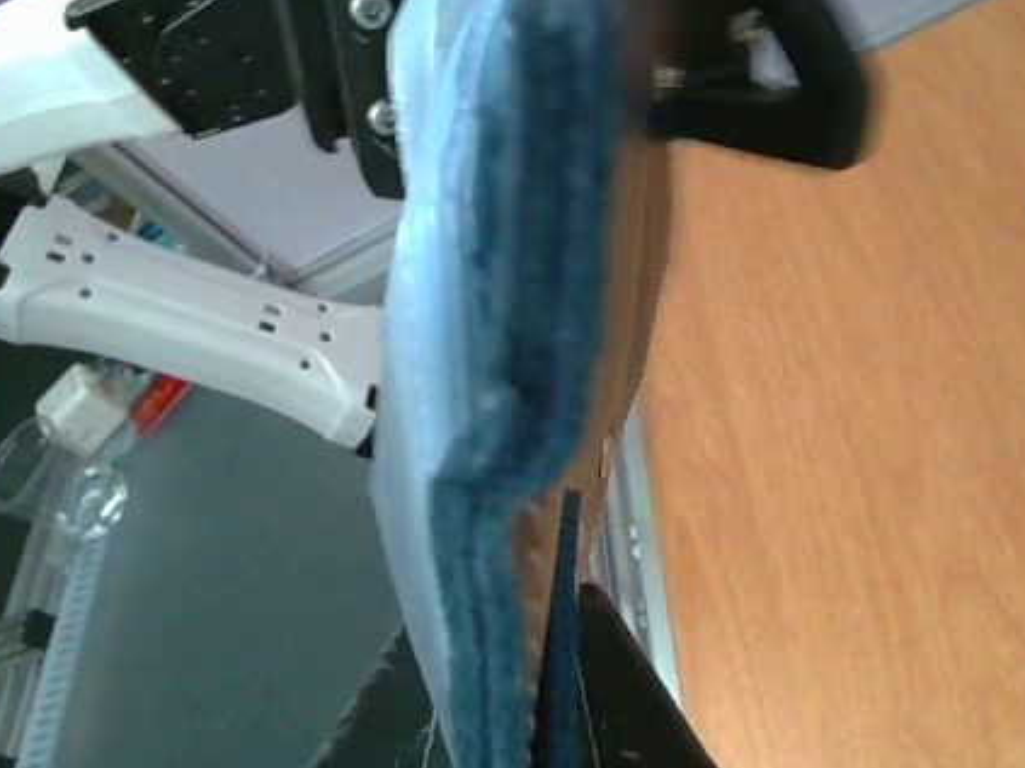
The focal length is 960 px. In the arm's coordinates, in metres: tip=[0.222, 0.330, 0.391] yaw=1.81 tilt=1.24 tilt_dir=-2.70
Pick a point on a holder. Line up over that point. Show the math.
Holder: at (524, 330)
Going straight down, the gripper lands: below the image
Gap right in the image ≈ 0.023 m
Gap up in the image ≈ 0.004 m
Image right, in the arm's axes = (cos(yaw), sin(yaw)) = (cos(1.81), sin(1.81)) = (-0.237, 0.972)
Image up, in the arm's axes = (-sin(yaw), cos(yaw)) = (-0.972, -0.237)
Move = gap right × image right + gap up × image up = 0.023 × (-0.237, 0.972) + 0.004 × (-0.972, -0.237) = (-0.009, 0.021) m
New position = tip + move = (0.222, 0.330) + (-0.009, 0.021) = (0.213, 0.351) m
Distance to move = √((-0.009)² + 0.021²) = 0.023 m
Lined up before the move (within 0.02 m)? 0.023 ≥ 0.02, so no
